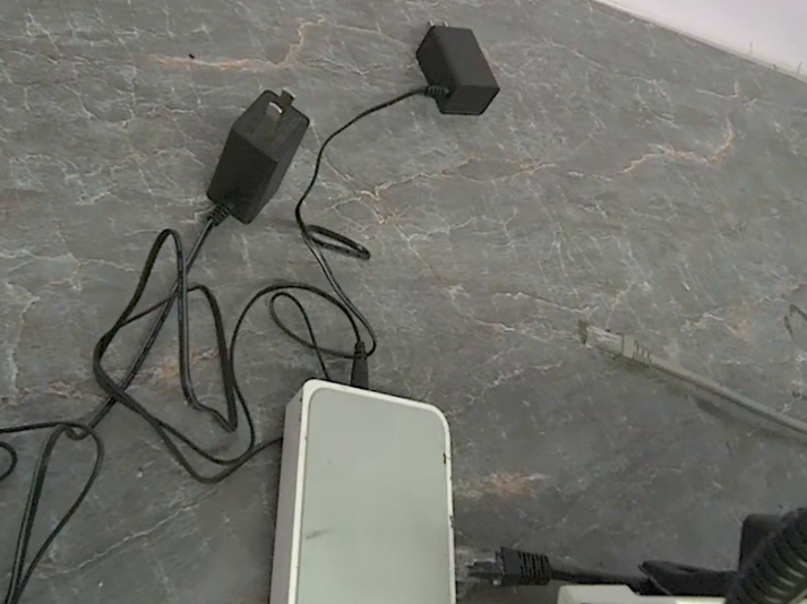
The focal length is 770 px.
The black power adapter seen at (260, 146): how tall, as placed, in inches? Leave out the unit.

2.2

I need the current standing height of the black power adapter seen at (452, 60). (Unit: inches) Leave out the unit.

1.1

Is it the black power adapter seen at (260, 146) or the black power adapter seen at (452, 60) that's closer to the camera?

black power adapter seen at (260, 146)

